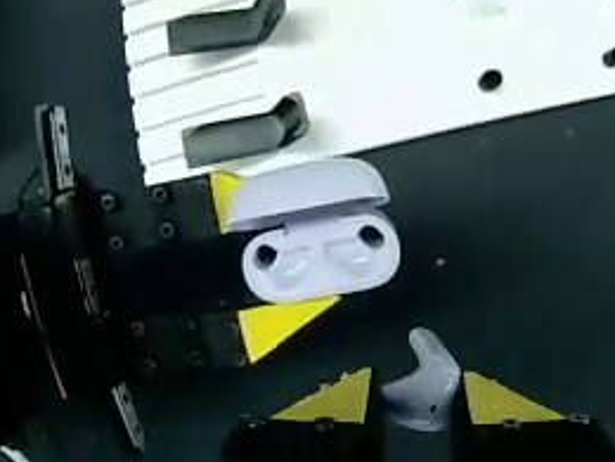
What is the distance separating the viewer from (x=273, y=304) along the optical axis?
164 millimetres

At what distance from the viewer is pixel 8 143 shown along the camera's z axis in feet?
0.983

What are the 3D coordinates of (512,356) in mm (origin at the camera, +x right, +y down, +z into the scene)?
(117, 76, 269)

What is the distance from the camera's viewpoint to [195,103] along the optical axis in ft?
0.891

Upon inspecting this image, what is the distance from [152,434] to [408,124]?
0.252m

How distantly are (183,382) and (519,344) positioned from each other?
20.3 centimetres

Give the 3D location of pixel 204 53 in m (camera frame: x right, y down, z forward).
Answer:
(-0.062, -0.098, 0.269)

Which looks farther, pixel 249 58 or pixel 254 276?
pixel 249 58

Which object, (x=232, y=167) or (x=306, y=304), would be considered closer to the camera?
(x=306, y=304)

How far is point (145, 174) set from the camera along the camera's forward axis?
28.0cm

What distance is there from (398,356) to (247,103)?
0.542ft

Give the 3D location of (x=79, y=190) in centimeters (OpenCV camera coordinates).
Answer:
(-8.3, -1.2, 16.7)

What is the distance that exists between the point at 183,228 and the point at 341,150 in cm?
12.5

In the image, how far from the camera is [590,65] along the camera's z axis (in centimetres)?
24.2

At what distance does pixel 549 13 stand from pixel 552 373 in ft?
0.712

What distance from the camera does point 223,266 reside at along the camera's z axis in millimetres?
163

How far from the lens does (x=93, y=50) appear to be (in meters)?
0.287

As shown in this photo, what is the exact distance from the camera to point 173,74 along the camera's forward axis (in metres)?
0.272

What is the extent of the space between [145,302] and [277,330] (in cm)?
4.8

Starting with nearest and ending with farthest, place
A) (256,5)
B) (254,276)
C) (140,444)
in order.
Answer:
1. (254,276)
2. (140,444)
3. (256,5)

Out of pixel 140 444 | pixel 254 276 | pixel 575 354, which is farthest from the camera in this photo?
pixel 575 354

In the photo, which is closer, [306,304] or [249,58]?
[306,304]

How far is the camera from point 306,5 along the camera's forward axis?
260 millimetres
